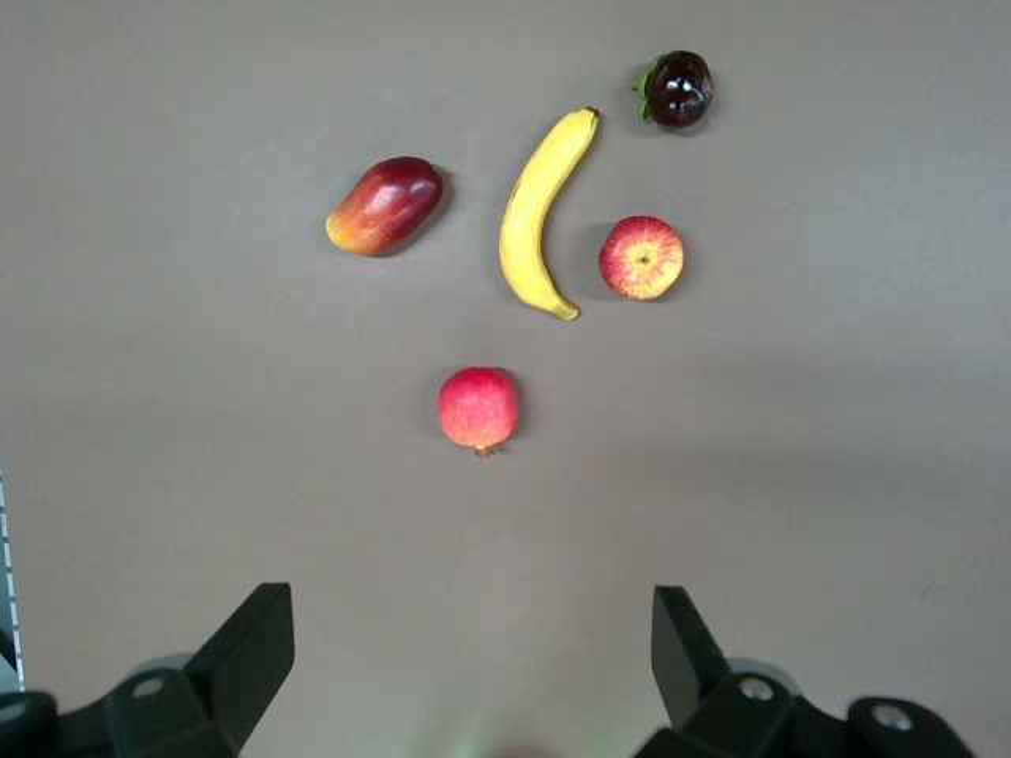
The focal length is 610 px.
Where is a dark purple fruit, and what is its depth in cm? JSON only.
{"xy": [675, 87], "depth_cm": 51.2}
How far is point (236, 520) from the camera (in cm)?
69.8
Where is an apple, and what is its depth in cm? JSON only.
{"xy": [640, 259], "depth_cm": 52.7}
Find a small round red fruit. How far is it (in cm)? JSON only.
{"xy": [479, 398], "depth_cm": 56.9}
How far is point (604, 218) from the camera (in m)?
0.587
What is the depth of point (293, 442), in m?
0.672
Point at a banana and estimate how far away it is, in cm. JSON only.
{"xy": [556, 157], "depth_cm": 54.7}
